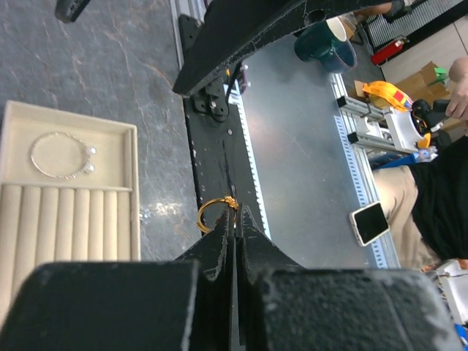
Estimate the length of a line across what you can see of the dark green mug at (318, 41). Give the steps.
Real size ~ 12.5 cm
Opposite edges: (295, 50), (344, 31)
Size in pixels = sqrt((344 - 295)**2 + (50 - 31)**2) = 53 px
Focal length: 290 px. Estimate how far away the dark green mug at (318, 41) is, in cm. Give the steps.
Depth = focal length * real size / size in pixels = 290 * 12.5 / 53 = 68.4 cm
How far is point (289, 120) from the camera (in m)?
0.64
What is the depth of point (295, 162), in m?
0.60
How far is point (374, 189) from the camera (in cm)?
79.4
